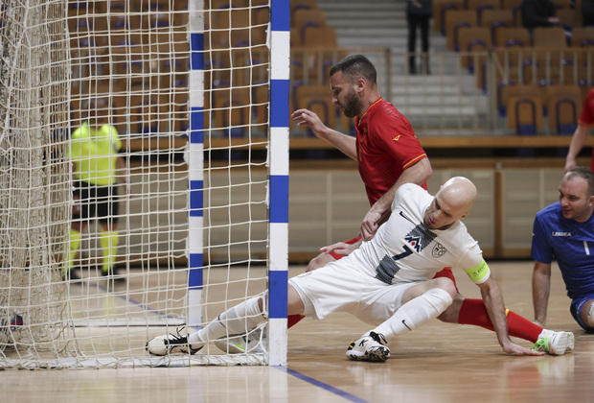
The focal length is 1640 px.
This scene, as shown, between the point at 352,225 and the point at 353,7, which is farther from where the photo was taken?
the point at 353,7

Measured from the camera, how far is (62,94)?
34.3 ft

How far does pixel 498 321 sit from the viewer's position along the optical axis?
29.3 ft

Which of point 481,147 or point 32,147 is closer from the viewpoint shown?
point 32,147

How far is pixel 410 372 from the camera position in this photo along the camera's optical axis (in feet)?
26.4

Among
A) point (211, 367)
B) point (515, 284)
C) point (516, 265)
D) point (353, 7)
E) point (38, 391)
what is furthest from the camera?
point (353, 7)

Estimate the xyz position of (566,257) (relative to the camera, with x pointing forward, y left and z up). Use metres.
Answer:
(10.93, -1.80, -0.37)

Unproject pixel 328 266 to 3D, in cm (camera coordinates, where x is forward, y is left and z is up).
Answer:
(909, -17, -36)

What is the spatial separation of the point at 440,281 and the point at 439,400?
211 cm

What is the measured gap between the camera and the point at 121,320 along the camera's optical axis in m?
12.1

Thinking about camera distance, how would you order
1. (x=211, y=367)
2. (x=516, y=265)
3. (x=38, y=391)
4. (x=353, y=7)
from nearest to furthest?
(x=38, y=391)
(x=211, y=367)
(x=516, y=265)
(x=353, y=7)

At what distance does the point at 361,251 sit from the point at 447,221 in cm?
102

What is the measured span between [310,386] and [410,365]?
1362 millimetres

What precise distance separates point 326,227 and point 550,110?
3.89 meters

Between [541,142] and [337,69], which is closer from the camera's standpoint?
[337,69]

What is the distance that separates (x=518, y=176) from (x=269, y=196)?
1634cm

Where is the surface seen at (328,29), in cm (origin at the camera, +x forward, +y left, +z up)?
(2589, -49, 272)

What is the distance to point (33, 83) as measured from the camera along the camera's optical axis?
9.71 m

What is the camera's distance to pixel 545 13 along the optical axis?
92.1ft

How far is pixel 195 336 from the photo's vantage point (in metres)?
8.95

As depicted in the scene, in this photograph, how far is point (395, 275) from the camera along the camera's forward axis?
8969 millimetres

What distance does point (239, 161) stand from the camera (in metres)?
23.3

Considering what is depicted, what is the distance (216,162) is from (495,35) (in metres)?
6.71
